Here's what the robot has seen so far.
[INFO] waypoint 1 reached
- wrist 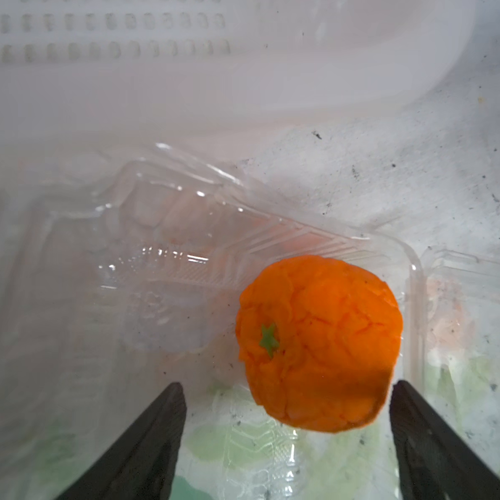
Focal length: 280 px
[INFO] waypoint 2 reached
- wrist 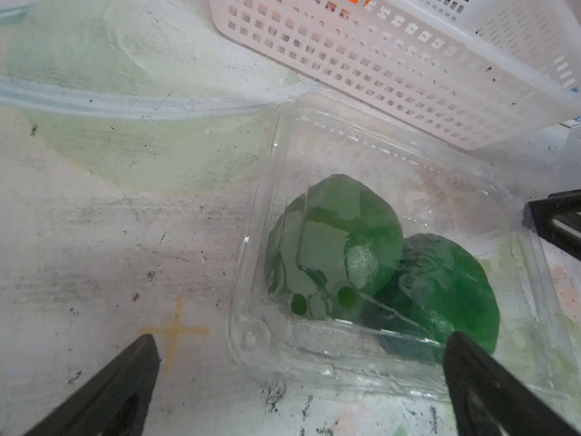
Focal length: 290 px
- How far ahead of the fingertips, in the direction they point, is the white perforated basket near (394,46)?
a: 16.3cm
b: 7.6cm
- a
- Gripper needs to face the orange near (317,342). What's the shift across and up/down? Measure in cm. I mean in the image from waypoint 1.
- right: 0.9cm, then up: 1.7cm
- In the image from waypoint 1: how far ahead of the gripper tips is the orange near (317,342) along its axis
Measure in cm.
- 0.7cm
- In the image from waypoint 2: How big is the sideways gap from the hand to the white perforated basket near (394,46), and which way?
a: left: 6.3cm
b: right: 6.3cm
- b
